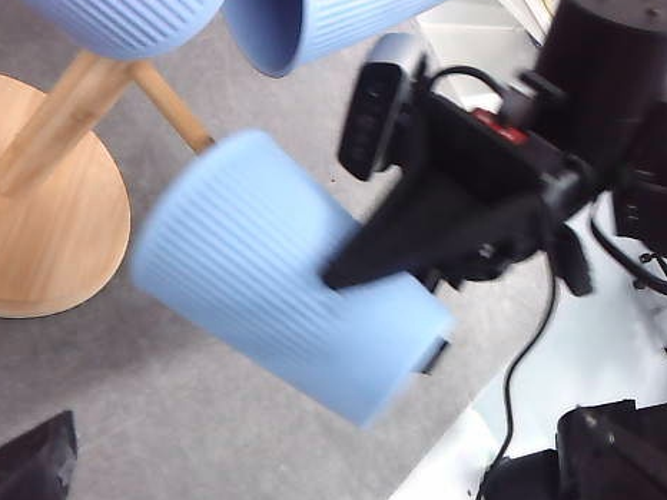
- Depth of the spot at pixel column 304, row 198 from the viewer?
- about 0.230 meters
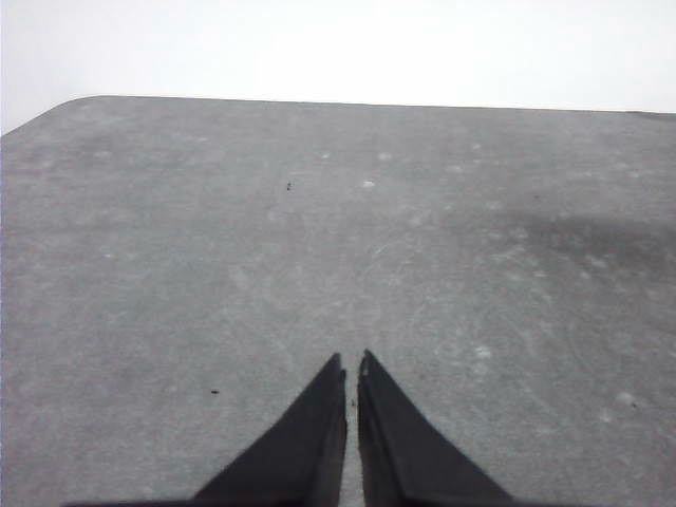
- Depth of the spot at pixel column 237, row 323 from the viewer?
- about 0.301 meters
